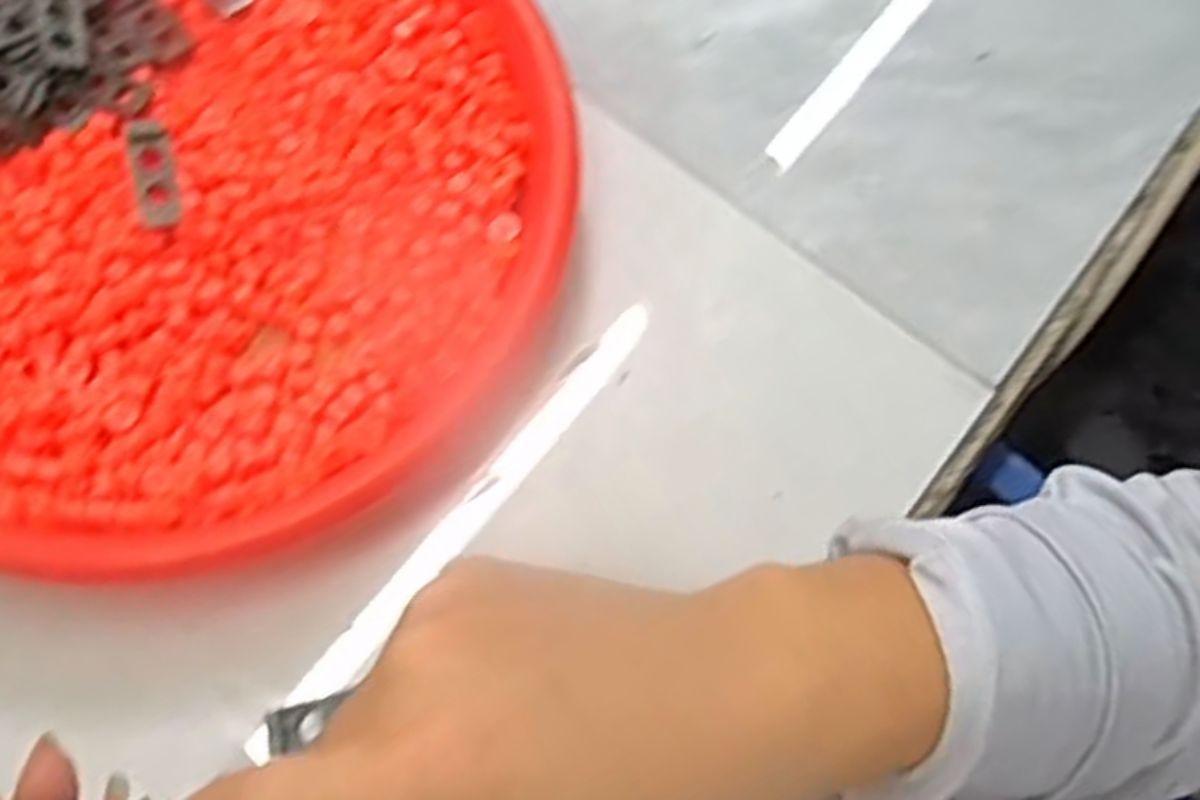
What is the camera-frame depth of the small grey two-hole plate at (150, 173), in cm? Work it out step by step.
Opposite edges: (142, 119), (165, 229)
Real size parallel to the image plane ~ 3.5 cm
Size in the image = sqrt((165 - 142)**2 + (229 - 119)**2) = 112 px
Focal length ~ 1090 px
Depth = focal length * real size / size in the image = 1090 * 3.5 / 112 = 34.1 cm
